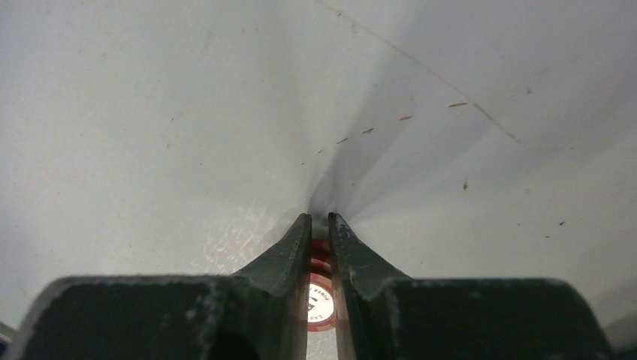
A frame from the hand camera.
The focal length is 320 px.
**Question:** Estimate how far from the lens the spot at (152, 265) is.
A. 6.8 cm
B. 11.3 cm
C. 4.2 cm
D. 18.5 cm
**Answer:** D

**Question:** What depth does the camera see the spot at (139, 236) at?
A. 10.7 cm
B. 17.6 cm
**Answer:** B

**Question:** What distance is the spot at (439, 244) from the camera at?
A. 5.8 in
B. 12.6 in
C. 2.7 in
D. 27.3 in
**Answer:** A

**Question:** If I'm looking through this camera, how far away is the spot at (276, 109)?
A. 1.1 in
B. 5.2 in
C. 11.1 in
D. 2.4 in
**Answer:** B

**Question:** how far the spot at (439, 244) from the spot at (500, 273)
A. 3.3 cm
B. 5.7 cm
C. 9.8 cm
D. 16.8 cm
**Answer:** A

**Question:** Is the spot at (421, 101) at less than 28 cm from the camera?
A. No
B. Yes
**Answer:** B

